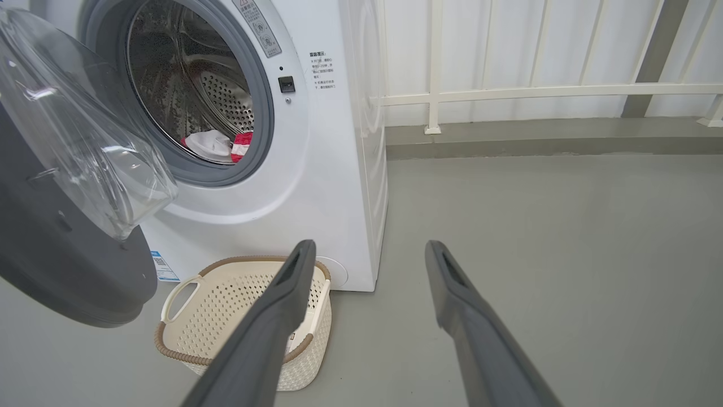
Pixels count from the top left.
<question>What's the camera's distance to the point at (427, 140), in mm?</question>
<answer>1168 mm, roughly.</answer>
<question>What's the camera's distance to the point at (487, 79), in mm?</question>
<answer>1137 mm, roughly.</answer>
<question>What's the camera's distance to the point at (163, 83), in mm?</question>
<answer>613 mm, roughly.</answer>
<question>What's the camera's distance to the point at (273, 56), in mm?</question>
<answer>383 mm, roughly.</answer>
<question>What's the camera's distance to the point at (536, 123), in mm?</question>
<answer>1241 mm, roughly.</answer>
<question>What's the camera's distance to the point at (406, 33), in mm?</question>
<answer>1072 mm, roughly.</answer>
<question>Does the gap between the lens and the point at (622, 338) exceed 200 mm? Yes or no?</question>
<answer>Yes.</answer>
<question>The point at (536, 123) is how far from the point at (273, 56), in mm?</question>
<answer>approx 1276 mm</answer>
